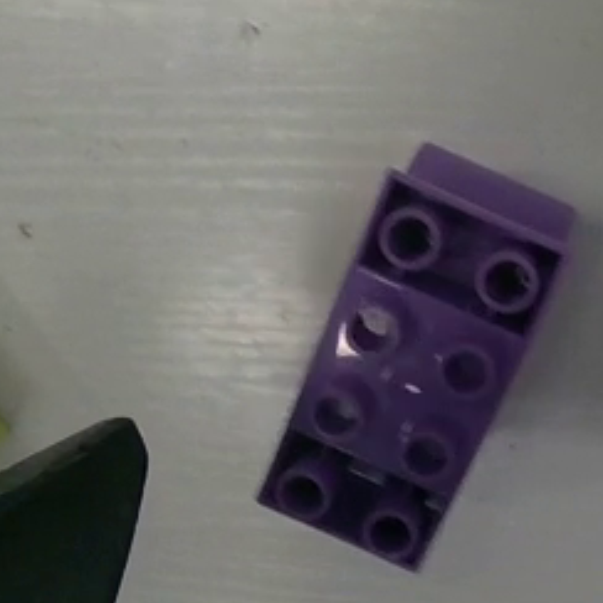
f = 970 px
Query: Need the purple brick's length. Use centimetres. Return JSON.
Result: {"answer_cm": 7.0}
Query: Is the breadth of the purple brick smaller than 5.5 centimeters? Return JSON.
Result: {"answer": true}
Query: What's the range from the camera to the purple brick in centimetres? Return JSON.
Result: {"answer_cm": 15.5}
